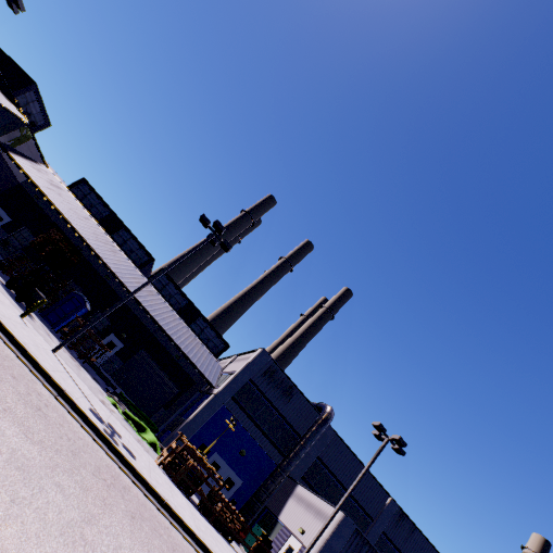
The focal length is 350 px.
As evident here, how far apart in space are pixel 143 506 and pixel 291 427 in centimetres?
1778

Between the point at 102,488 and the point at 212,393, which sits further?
the point at 212,393

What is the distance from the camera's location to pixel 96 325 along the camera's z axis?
29.7m

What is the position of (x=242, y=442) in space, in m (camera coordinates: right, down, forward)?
(-2.48, 12.13, 24.31)

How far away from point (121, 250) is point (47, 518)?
3142 centimetres

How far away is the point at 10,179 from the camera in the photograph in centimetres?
2950

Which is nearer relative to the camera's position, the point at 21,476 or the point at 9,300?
the point at 21,476

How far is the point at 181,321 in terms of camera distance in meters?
32.1

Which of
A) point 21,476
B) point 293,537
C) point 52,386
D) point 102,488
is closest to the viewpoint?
point 21,476

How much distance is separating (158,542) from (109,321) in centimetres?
2512

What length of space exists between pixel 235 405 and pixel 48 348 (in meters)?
13.8

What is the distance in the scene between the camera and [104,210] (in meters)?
35.7

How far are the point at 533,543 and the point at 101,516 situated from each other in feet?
223

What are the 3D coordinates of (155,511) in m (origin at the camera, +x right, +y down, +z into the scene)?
(-3.81, 7.42, 10.32)

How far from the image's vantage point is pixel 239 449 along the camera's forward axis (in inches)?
949

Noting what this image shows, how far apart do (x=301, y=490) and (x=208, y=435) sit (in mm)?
7316

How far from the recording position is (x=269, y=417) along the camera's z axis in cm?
2565

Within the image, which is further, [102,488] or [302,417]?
[302,417]

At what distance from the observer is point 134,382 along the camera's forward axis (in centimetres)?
2958

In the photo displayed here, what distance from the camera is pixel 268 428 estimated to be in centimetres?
2538

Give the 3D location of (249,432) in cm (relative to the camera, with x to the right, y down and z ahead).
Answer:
(-201, 1144, 2442)

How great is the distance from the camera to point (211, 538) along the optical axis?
1296cm

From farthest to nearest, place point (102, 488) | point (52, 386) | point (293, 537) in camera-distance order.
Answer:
point (293, 537) → point (52, 386) → point (102, 488)
